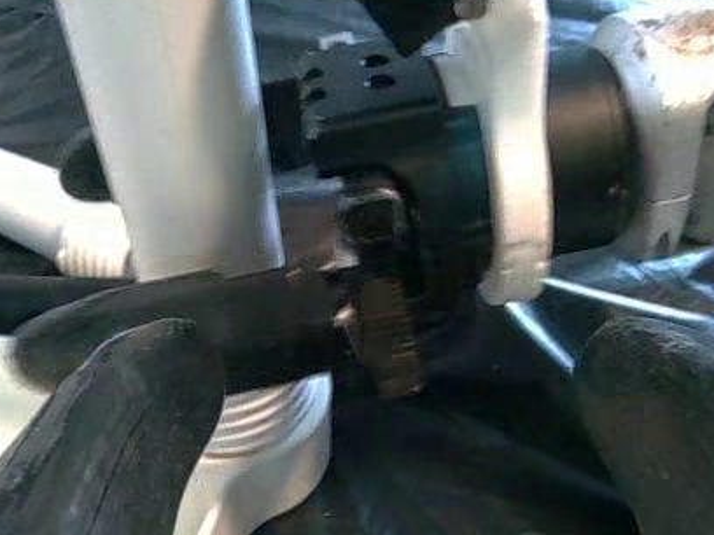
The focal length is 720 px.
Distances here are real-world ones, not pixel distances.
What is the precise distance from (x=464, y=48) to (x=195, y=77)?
52mm

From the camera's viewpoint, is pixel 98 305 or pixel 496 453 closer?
pixel 98 305

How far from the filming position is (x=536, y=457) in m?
0.22

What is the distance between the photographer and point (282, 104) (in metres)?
0.17

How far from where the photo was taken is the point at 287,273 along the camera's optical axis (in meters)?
0.15

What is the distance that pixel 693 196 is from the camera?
15.4 cm

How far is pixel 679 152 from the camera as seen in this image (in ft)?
0.48

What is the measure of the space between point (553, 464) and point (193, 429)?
0.527 ft

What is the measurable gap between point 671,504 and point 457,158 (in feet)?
0.26

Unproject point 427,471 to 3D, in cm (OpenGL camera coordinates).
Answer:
(2.2, -6.5, -22.2)

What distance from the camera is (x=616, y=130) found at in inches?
5.80

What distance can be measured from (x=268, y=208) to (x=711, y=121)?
0.10 metres

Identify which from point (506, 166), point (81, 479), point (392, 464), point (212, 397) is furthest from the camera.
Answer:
point (392, 464)

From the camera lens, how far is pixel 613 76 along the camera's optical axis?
0.491ft

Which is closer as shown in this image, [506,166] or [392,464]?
[506,166]

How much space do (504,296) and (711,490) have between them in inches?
3.12

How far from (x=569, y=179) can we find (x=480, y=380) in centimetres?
10.8

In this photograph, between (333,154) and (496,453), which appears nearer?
(333,154)

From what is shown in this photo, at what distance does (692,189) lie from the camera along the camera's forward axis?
151 mm

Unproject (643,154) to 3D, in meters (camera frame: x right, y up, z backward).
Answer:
(0.059, 0.023, -0.147)

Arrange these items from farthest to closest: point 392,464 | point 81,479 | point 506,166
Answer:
1. point 392,464
2. point 506,166
3. point 81,479

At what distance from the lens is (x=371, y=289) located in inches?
5.50

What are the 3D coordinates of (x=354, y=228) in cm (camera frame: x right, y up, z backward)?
(-0.1, 0.8, -13.9)
